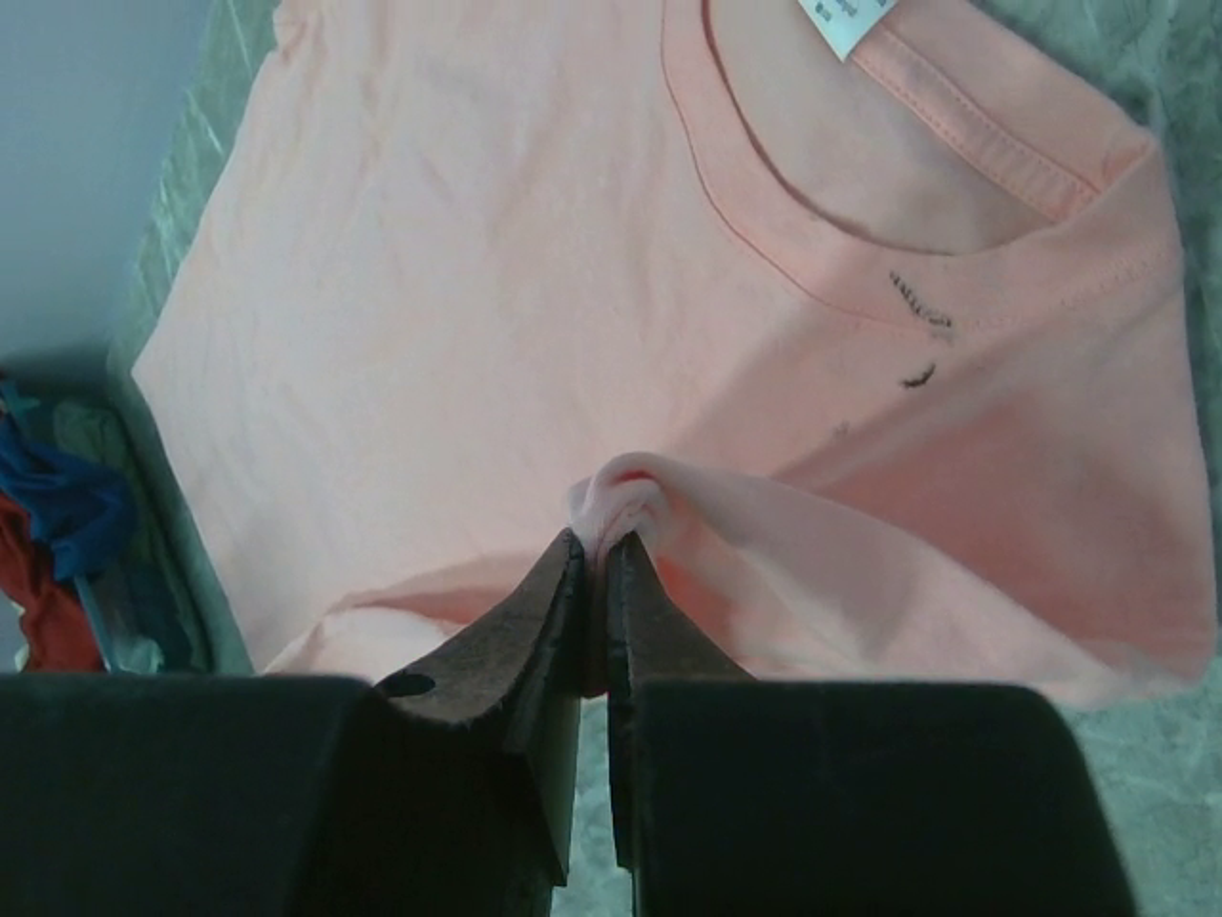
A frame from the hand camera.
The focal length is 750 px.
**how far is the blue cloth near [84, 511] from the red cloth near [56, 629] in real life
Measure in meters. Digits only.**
0.115

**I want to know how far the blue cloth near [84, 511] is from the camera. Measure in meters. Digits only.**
0.614

